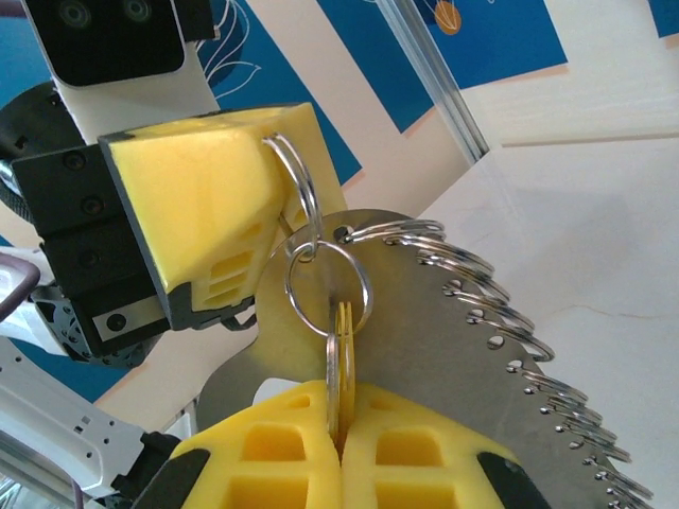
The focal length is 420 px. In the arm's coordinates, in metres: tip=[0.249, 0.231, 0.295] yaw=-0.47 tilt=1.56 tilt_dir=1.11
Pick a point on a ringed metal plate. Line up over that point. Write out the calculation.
Ringed metal plate: pixel (446, 350)
Spot straight below the gripper: (343, 403)
Offset right in the image ≈ 0.025 m
Offset up in the image ≈ 0.005 m
Image right, in the arm's axes = (cos(yaw), sin(yaw)) = (cos(-0.47), sin(-0.47)) = (0.892, -0.453)
Image up, in the arm's axes = (-sin(yaw), cos(yaw)) = (0.453, 0.892)
Move = offset right × image right + offset up × image up = 0.025 × (0.892, -0.453) + 0.005 × (0.453, 0.892) = (0.025, -0.007) m
Target = tip + move = (0.249, 0.231) + (0.025, -0.007) = (0.274, 0.224) m
Distance to move = √(0.025² + (-0.007)²) = 0.026 m
Lined up before moving (within 0.02 m)? 0.026 ≥ 0.02, so no
